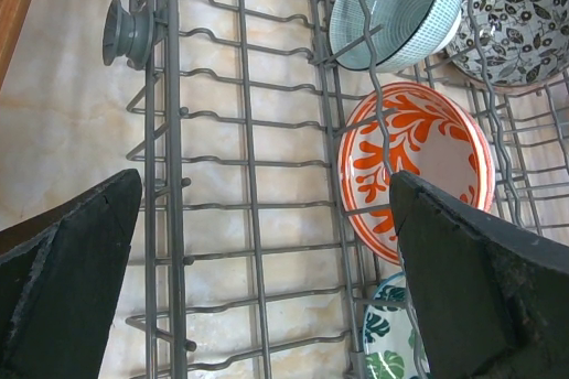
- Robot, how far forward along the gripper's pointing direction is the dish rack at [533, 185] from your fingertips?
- I'd say 16.7 centimetres.
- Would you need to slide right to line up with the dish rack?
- Yes.
